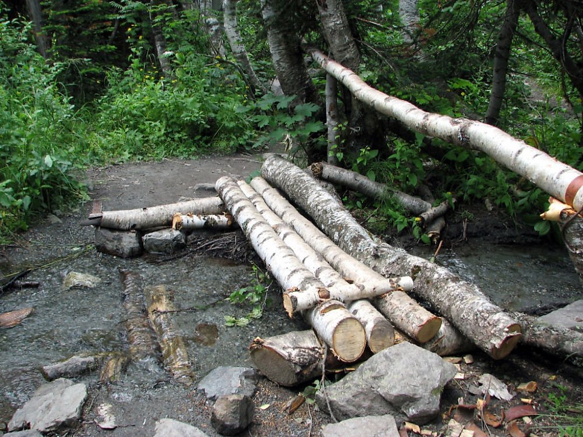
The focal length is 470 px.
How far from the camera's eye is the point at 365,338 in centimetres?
313

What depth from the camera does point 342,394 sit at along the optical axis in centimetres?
279

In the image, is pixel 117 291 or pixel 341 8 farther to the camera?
pixel 341 8

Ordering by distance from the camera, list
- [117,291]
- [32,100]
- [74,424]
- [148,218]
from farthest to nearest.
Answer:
[32,100], [148,218], [117,291], [74,424]

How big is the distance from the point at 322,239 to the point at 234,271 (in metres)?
1.01

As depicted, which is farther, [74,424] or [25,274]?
[25,274]

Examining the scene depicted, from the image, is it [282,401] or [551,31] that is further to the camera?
[551,31]

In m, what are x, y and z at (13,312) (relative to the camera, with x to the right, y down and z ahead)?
(-2.39, 0.80, 4.08)

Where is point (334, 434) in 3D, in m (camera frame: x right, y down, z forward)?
(0.23, 1.15, 2.52)

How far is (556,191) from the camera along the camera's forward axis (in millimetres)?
2734

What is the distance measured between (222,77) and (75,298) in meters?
6.34

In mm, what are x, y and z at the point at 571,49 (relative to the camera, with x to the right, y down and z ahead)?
(3386, -2040, 5730)

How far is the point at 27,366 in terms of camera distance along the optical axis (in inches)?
133

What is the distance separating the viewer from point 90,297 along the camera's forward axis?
14.2 ft

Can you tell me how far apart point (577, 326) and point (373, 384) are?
1.58 metres

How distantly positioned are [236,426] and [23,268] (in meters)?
3.20

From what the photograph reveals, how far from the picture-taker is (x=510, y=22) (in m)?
5.21

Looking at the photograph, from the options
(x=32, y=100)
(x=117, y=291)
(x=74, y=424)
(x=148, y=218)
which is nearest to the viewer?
(x=74, y=424)

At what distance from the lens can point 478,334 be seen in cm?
303

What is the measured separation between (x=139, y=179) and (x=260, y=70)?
505cm

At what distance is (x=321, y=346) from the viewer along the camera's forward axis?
3125mm

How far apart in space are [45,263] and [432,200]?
167 inches

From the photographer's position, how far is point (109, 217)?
5.08 m
